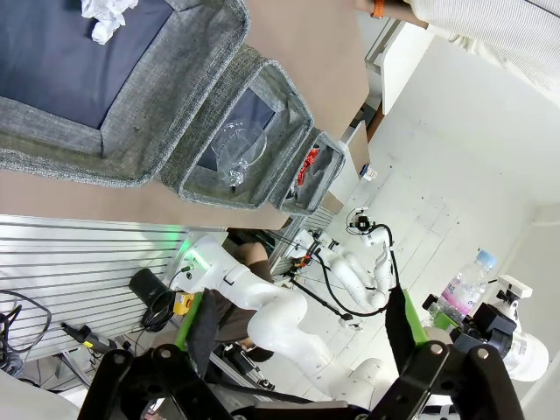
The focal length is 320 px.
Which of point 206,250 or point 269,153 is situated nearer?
point 269,153

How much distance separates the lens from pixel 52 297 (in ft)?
1.76

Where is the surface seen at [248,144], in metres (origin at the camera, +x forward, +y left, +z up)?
(0.606, 0.069, 0.136)

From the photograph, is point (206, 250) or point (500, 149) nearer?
point (206, 250)

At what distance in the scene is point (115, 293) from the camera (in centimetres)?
74.2

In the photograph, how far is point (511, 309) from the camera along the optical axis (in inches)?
15.91

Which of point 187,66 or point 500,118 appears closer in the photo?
point 187,66

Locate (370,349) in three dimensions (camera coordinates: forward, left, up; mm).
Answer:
(3135, -930, -1453)

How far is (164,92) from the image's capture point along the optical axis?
328 mm

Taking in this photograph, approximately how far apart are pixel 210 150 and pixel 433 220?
10.604 ft

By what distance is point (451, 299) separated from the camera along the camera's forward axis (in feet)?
1.33

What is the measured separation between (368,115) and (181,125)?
2.15 meters

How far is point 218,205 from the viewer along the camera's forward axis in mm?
503

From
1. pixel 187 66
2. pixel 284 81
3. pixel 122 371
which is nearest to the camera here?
pixel 122 371

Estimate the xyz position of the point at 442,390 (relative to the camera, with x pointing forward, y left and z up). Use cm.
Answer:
(8.6, -5.3, -5.9)

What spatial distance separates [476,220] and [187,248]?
10.360 feet

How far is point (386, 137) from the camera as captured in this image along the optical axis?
3.54 m

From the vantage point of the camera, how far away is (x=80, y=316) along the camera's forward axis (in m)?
0.65

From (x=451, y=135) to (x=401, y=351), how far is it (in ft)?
11.55

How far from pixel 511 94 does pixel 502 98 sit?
0.11 meters

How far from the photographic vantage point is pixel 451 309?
0.40 metres

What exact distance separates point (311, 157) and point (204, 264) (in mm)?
439

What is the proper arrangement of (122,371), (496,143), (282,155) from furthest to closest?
(496,143), (282,155), (122,371)
